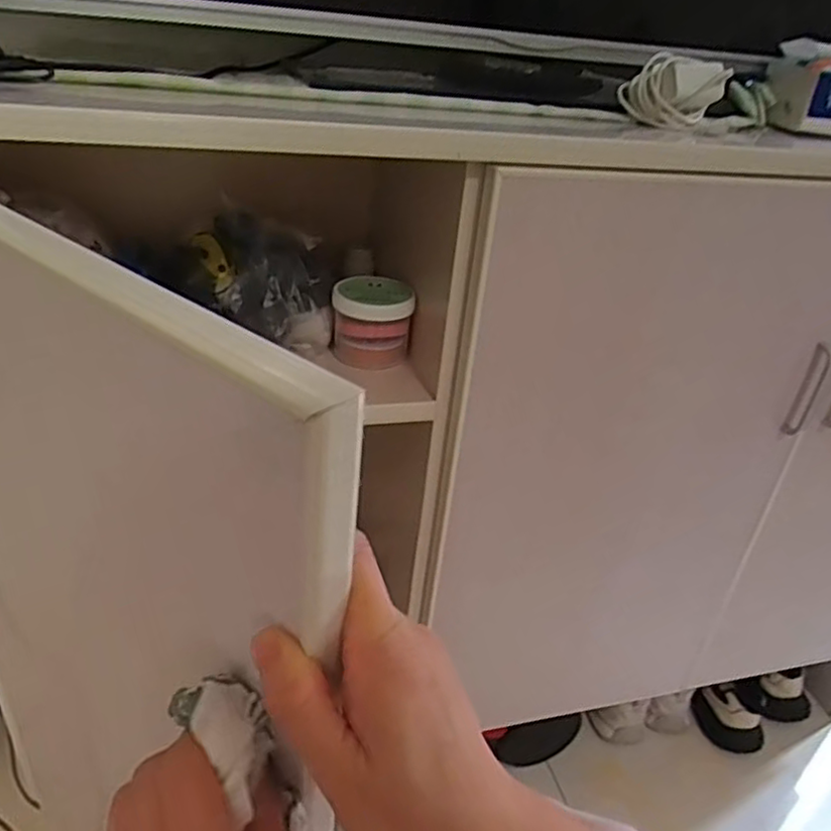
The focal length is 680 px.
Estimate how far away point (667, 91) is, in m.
0.565
